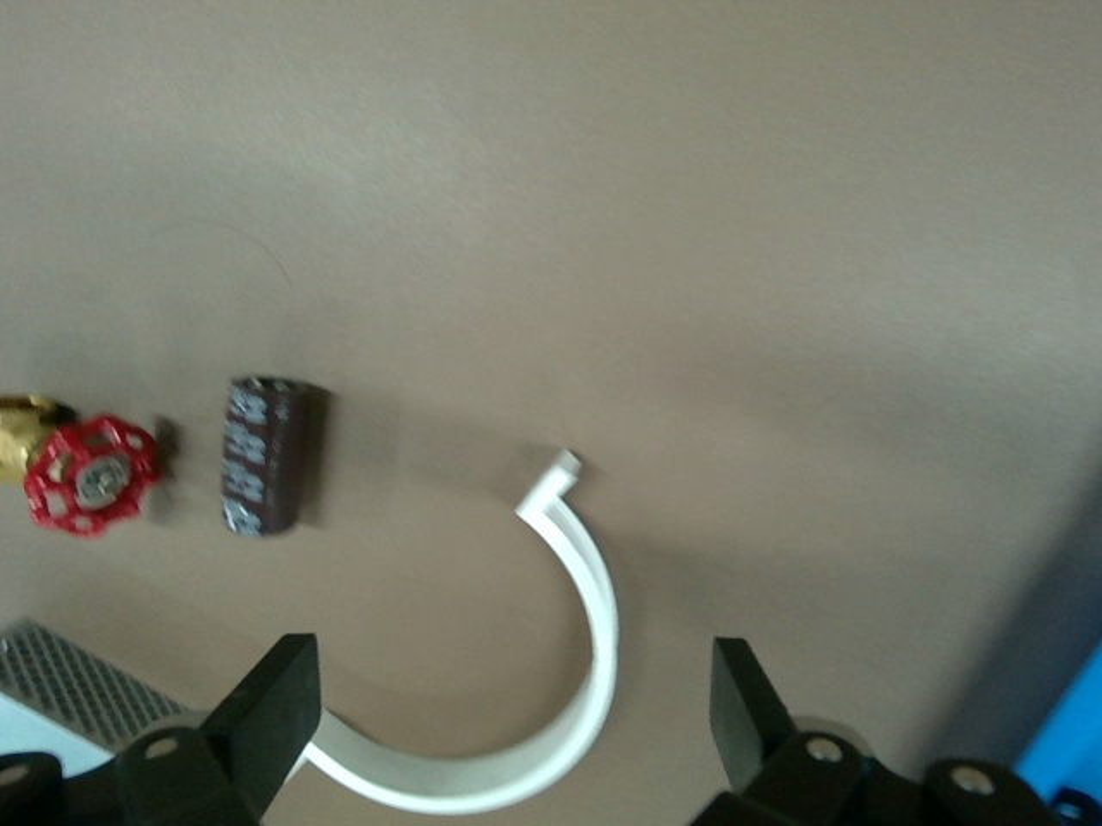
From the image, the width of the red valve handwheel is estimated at 5 cm.
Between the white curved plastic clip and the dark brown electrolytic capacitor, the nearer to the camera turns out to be the dark brown electrolytic capacitor.
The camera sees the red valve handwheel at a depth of 26 cm.
